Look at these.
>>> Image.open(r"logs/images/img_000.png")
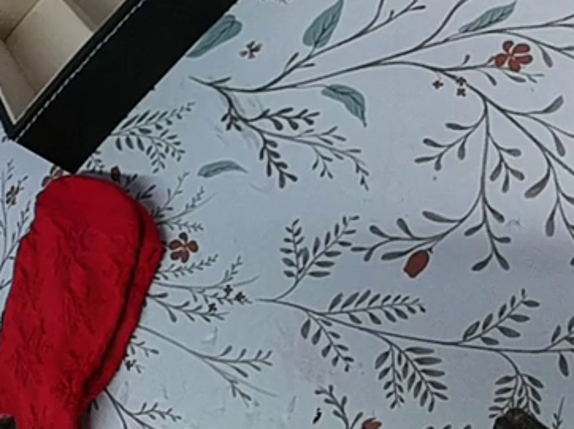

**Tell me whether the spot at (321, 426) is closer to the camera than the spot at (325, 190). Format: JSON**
{"estimate": true}

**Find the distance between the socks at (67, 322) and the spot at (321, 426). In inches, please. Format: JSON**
{"estimate_in": 4.9}

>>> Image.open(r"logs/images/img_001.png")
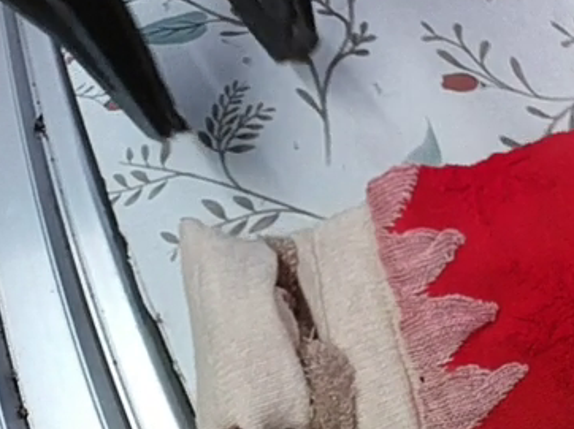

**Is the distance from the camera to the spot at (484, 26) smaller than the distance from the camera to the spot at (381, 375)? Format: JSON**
{"estimate": false}

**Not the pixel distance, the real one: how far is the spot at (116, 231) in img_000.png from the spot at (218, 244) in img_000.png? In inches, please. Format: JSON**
{"estimate_in": 1.9}

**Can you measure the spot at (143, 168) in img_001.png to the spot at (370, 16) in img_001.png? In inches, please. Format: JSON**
{"estimate_in": 3.3}

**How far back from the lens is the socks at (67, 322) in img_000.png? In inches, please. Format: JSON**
{"estimate_in": 9.0}

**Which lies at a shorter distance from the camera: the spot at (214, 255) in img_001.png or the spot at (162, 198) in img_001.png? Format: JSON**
{"estimate": "spot at (214, 255) in img_001.png"}

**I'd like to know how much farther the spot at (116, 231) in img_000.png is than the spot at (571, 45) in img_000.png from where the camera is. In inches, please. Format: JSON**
{"estimate_in": 1.7}

